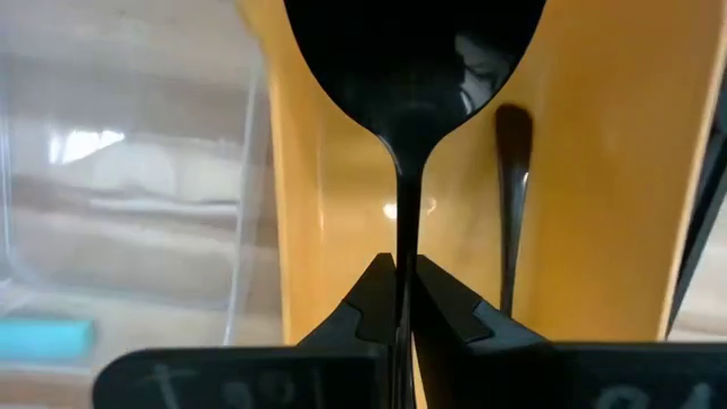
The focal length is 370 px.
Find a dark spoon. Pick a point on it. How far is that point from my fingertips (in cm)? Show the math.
Where the fingertips would meet: pixel (406, 266), depth ≈ 10.9 cm
Dark spoon: pixel (514, 120), depth ≈ 18.3 cm
Forward = object depth - fingertip depth = 18.3 - 10.9 = 7.4 cm
Right of the fingertips ≈ 6.1 cm
Down from the fingertips ≈ -6.0 cm
Distance = √(forward² + right² + down²) = √(7.4² + 6.1² + (-6.0)²) = 11.3 cm
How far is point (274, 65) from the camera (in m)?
0.124
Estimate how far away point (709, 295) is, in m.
0.221
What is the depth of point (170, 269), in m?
0.196
